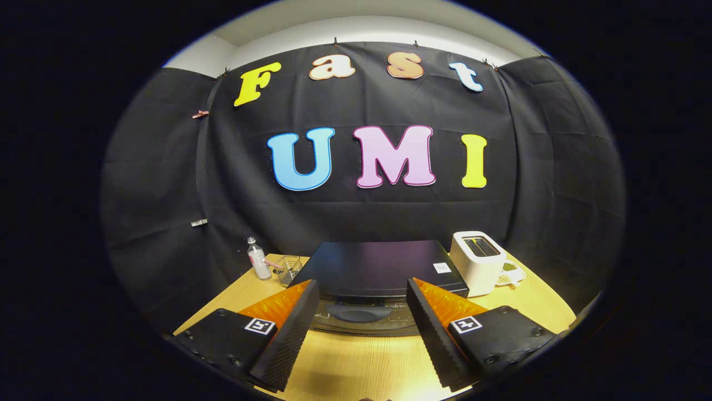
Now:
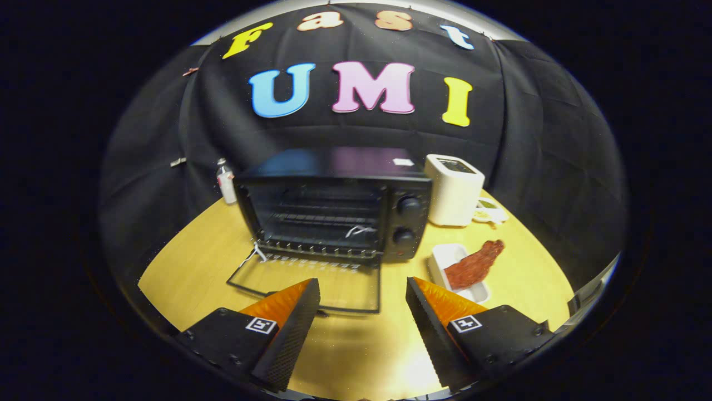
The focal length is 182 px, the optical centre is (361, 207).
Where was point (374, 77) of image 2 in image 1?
[395, 145]
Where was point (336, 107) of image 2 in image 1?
[360, 182]
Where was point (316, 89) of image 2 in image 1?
[339, 162]
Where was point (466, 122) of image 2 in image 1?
[483, 183]
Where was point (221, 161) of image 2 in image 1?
[251, 241]
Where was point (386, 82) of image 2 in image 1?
[407, 150]
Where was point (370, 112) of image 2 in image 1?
[394, 186]
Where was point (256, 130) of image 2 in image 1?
[281, 203]
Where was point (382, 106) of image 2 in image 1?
[406, 178]
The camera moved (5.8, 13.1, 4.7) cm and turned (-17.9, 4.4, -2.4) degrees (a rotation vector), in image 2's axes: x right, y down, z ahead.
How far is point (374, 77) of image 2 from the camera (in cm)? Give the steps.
Match in image 1: (395, 145)
Lens distortion: too large to triangulate
Estimated depth ~ 61.5 cm
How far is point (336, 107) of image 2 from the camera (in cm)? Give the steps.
Match in image 1: (360, 182)
Lens distortion: too large to triangulate
Estimated depth ~ 68.7 cm
